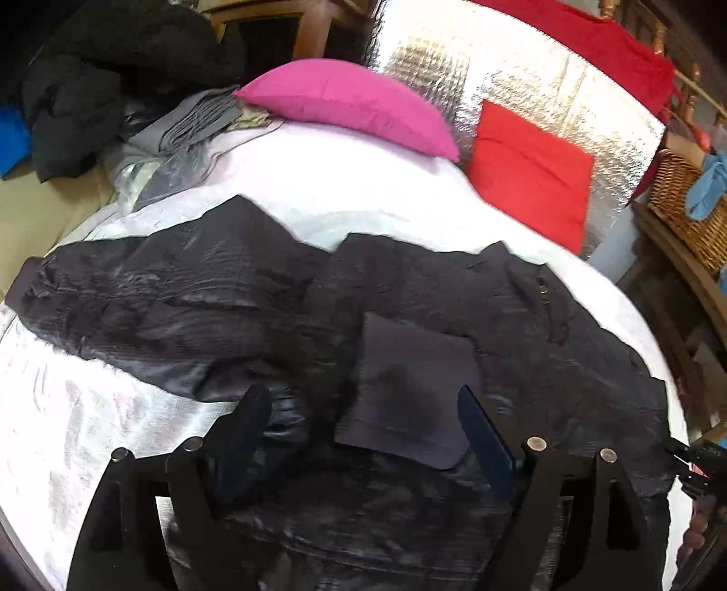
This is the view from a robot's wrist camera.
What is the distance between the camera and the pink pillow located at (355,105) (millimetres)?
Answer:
about 329 millimetres
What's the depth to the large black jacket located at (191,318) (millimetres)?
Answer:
about 153 millimetres
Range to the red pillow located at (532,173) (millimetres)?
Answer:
about 540 millimetres
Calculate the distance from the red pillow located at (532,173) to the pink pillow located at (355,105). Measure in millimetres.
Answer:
about 486 millimetres
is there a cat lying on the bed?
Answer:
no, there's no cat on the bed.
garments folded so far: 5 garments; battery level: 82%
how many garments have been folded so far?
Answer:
5 garments
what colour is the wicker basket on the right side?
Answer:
the basket is brown.
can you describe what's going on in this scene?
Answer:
a dark jacket is spread out on a bed with a white cover, with one sleeve stretched out to the left. cushions and a shiny silver panel are behind it, and there's a pile of clothes at the upper left. black gripper parts show along the bottom edge.
